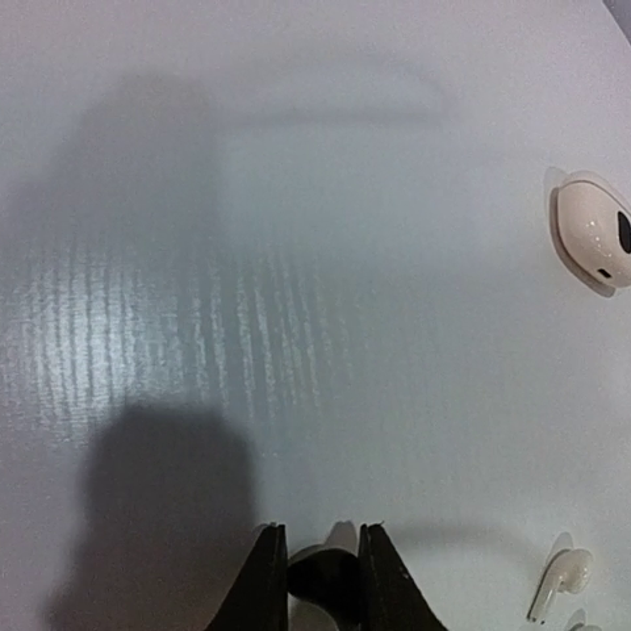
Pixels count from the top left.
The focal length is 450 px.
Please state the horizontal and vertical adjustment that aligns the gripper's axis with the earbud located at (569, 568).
right by 9.0 cm, down by 4.8 cm
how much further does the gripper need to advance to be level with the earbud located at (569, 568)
about 1.3 cm
